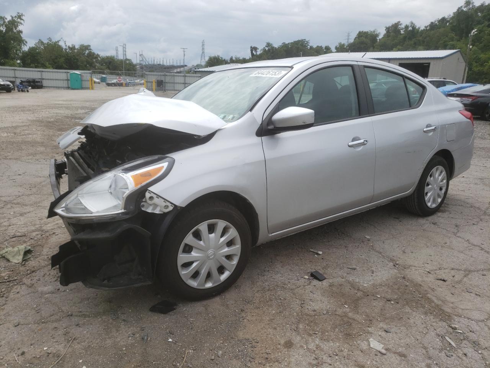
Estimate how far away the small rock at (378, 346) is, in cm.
236.3
